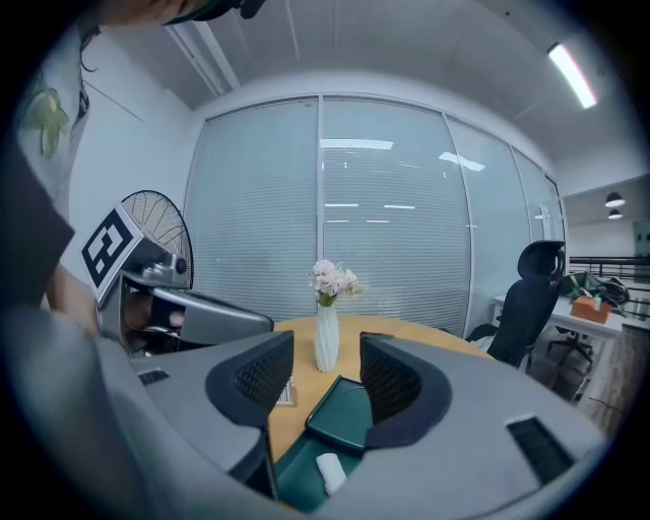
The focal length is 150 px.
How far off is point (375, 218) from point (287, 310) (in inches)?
30.97

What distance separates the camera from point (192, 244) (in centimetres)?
94.5

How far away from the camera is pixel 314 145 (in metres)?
0.914

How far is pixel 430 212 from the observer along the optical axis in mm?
890

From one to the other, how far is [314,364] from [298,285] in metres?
0.520

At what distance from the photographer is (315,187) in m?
0.914

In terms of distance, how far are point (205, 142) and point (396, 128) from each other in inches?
62.11

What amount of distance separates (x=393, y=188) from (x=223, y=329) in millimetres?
1080

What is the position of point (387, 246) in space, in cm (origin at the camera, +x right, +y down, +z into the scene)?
(38.7, -6.7, 90.2)

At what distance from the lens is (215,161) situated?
93.7 cm

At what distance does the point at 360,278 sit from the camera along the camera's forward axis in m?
0.909

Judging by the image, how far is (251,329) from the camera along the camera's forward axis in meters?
0.115

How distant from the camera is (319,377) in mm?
385

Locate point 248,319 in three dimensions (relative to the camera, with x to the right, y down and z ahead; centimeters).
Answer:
(-6.4, 5.2, 11.6)

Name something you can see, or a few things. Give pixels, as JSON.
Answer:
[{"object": "open box", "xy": [295, 480]}]
